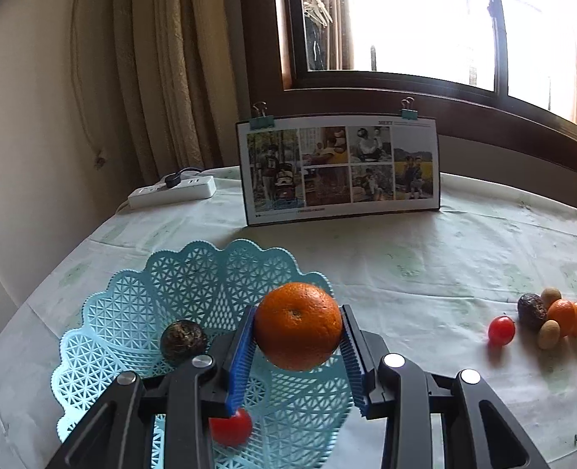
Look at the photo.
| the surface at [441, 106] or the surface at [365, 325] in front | surface at [365, 325] |
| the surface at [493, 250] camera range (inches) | 10 |
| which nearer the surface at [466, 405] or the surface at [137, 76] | surface at [466, 405] |
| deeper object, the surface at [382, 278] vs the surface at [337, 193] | surface at [337, 193] |
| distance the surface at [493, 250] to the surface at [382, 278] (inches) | 7 |
